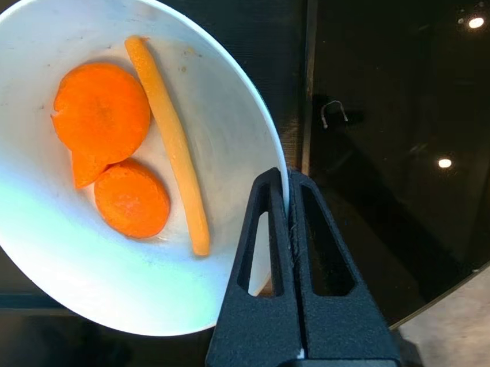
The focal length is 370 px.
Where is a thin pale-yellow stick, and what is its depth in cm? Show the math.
Location: (159, 99)
Endpoints: (137, 36), (208, 253)
Size in the image = √((208 − 137)² + (253 − 36)²) = 228 px
Real size ≈ 9.8 cm
Distance = focal length × real size ÷ size in the image = 370 × 9.8 ÷ 228 = 15.9 cm
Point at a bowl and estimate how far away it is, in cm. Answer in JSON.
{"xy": [136, 285], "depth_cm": 16.7}
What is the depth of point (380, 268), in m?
0.232
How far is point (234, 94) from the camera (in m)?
0.149
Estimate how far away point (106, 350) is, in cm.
26.0
